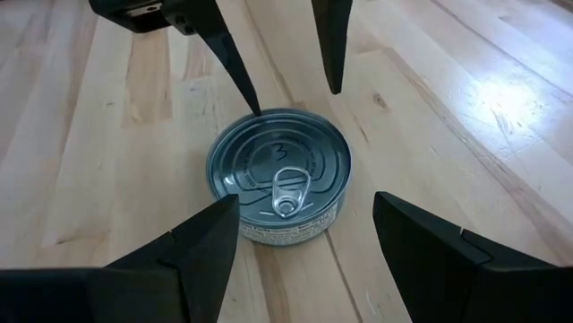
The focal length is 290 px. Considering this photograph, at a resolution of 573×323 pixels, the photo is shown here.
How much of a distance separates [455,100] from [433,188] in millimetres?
95

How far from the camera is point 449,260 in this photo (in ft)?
0.216

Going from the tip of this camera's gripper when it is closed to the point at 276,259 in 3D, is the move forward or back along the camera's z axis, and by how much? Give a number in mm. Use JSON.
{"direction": "forward", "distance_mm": 61}

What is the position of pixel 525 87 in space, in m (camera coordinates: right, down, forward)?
(0.204, -0.062, 0.246)

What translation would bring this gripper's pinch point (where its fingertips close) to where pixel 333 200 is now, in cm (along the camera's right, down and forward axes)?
(1.6, 0.3, 5.0)

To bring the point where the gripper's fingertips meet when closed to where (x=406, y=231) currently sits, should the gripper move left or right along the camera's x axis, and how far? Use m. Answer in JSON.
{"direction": "right", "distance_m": 0.024}

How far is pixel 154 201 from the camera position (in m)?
0.199

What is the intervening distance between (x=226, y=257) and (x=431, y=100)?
0.730ft

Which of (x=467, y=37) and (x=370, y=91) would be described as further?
(x=467, y=37)

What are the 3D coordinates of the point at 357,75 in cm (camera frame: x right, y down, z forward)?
(6.6, -7.7, 26.8)

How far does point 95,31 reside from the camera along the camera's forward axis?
1.147ft

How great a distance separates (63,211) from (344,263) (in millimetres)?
190

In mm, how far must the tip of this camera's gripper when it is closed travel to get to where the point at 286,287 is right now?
73

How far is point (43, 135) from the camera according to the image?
24.5cm

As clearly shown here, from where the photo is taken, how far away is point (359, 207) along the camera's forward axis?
187mm

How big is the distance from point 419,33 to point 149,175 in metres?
0.294

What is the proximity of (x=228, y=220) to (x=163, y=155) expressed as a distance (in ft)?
0.511

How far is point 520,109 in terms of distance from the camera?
23.1 cm

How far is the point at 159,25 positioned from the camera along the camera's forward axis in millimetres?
198

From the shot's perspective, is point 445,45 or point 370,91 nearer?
point 370,91

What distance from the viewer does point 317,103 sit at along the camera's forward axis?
0.249m

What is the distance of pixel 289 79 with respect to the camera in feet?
0.889

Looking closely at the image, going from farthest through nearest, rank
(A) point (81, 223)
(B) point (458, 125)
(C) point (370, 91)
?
(C) point (370, 91), (B) point (458, 125), (A) point (81, 223)

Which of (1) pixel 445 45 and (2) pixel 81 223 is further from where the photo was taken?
(1) pixel 445 45

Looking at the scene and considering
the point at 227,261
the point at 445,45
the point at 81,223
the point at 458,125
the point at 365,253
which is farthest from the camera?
the point at 445,45

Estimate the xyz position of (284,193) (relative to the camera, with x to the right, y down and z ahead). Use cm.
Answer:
(-0.1, 1.9, 16.5)

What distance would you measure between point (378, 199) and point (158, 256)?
7.3 centimetres
